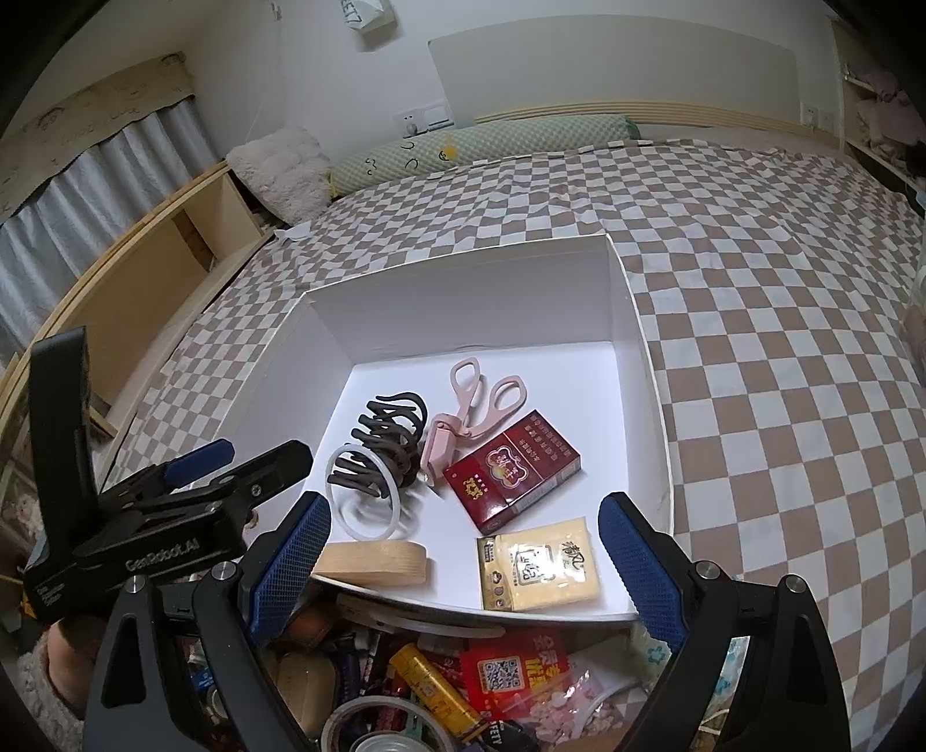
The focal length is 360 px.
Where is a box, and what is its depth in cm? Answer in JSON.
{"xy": [513, 471], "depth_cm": 25.0}
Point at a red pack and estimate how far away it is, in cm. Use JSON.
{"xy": [503, 669], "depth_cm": 17.0}
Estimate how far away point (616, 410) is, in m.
0.280
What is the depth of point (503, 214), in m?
0.554
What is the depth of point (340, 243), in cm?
68.7
